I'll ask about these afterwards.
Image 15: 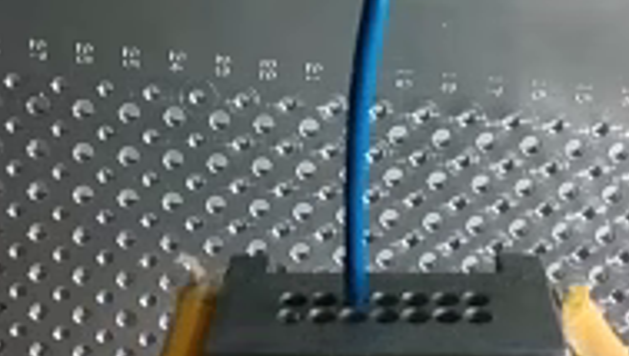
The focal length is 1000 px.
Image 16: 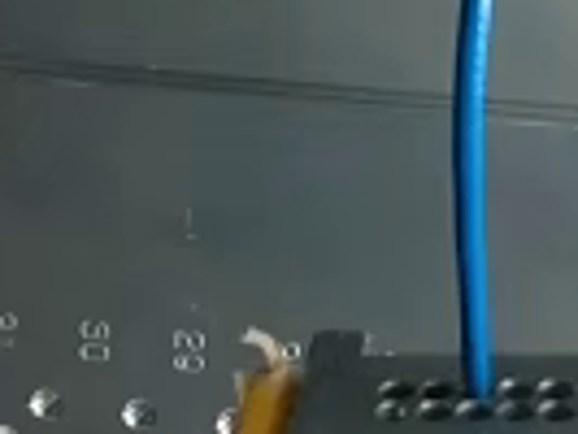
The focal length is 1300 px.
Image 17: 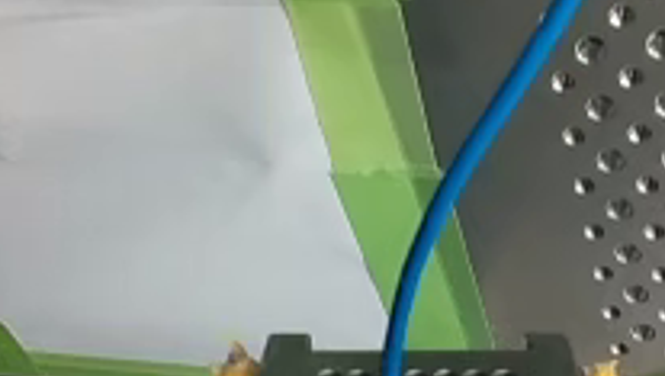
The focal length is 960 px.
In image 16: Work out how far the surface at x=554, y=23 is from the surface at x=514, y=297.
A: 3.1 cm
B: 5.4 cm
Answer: B
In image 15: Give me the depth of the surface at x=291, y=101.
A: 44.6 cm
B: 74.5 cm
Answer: A
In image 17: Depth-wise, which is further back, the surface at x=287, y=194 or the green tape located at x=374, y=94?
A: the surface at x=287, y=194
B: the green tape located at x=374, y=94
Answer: A
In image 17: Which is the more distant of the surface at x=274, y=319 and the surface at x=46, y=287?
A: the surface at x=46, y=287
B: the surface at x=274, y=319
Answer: A
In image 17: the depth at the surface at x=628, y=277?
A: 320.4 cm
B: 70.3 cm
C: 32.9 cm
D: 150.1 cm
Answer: C
